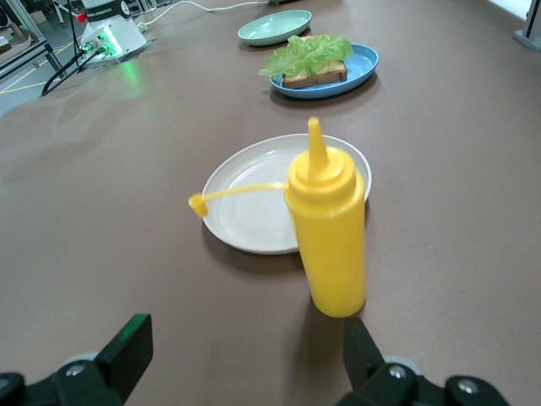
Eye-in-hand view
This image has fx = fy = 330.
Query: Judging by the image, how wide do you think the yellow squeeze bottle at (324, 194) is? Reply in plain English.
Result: The span of the yellow squeeze bottle at (324, 194) from edge to edge is 4.3 centimetres.
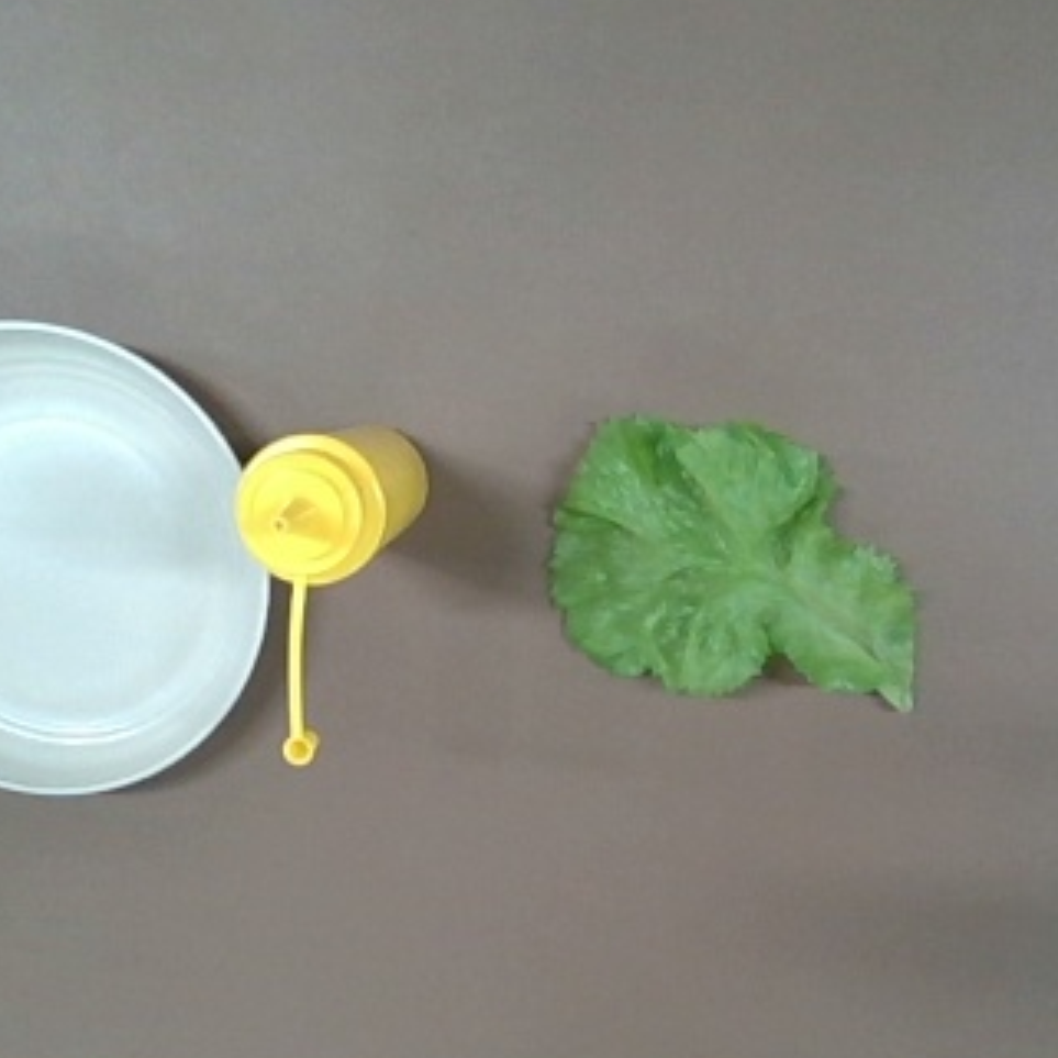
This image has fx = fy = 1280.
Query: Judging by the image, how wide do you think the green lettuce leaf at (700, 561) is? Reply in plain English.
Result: The span of the green lettuce leaf at (700, 561) from edge to edge is 14.2 centimetres.
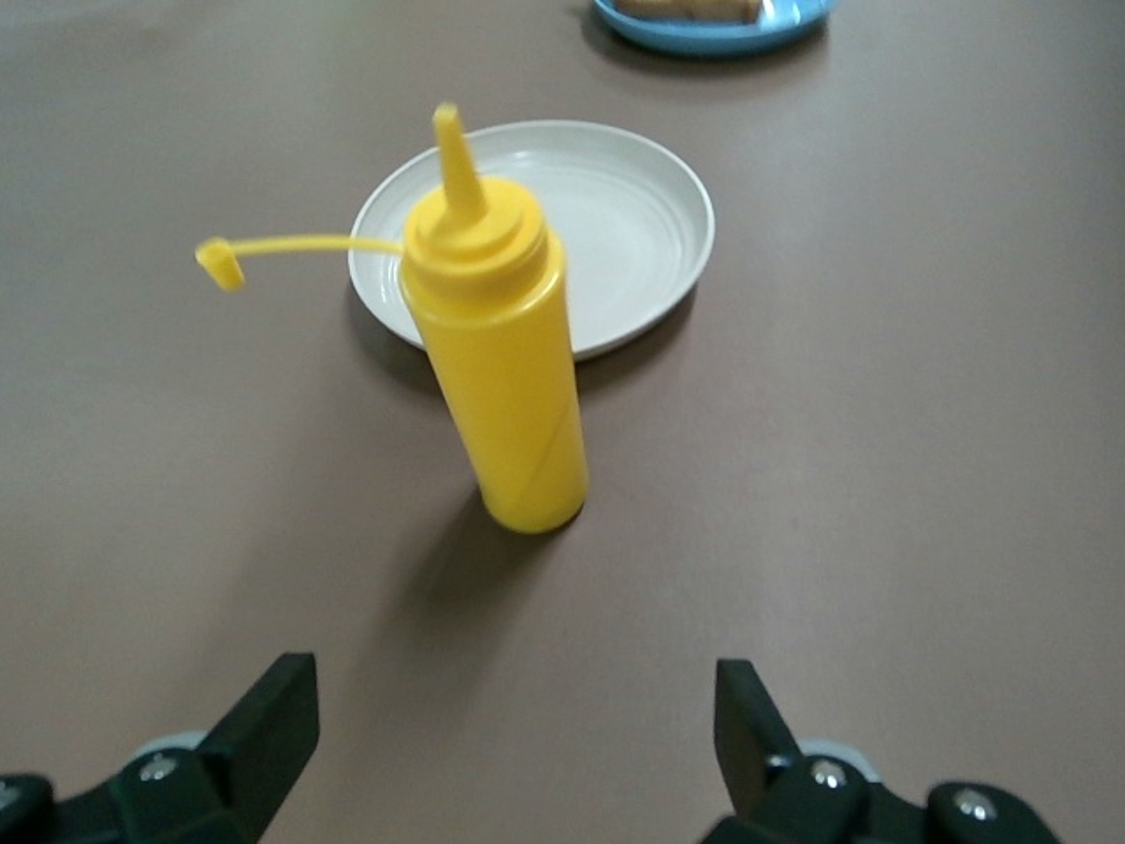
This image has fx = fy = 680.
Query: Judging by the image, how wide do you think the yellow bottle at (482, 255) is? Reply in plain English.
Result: The span of the yellow bottle at (482, 255) from edge to edge is 4.1 centimetres.
